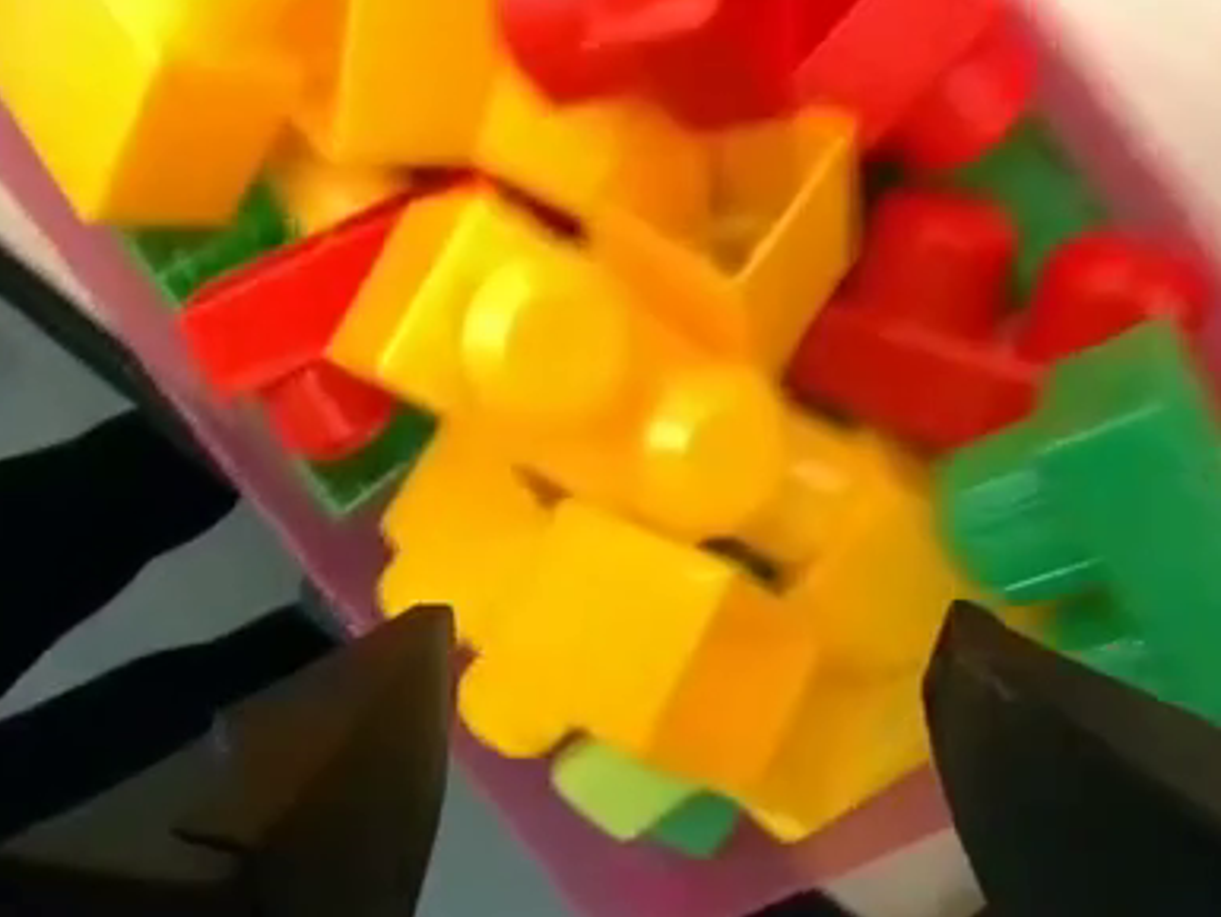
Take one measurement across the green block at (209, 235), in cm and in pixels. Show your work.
Actual size ≈ 3.1 cm
Edges: (148, 271), (274, 198)
Apparent size = √((274 − 148)² + (271 − 198)²) = 146 px
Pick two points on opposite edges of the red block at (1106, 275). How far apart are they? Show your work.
Actual size ≈ 1.7 cm
Edges: (1098, 232), (1118, 331)
Apparent size = √((1118 − 1098)² + (331 − 232)²) = 101 px
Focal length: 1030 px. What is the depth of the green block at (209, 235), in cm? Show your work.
Depth = focal length × actual size ÷ apparent size = 1030 × 3.1 ÷ 146 = 21.9 cm
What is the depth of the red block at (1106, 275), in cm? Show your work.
Depth = focal length × actual size ÷ apparent size = 1030 × 1.7 ÷ 101 = 17.3 cm
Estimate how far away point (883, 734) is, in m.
0.207
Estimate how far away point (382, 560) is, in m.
0.231
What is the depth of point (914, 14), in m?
0.149
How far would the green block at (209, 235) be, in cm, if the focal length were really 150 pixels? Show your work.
Depth = focal length × actual size ÷ apparent size = 150 × 3.1 ÷ 146 = 3.2 cm
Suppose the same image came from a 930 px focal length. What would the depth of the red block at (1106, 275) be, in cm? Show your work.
Depth = focal length × actual size ÷ apparent size = 930 × 1.7 ÷ 101 = 15.7 cm
